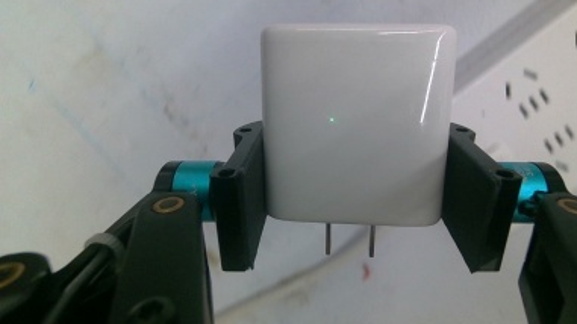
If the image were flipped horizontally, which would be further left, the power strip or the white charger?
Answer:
The power strip.
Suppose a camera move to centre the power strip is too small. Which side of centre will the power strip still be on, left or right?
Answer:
Right.
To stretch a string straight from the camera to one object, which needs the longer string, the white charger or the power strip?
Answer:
The power strip.
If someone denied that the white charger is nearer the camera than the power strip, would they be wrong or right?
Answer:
Wrong.
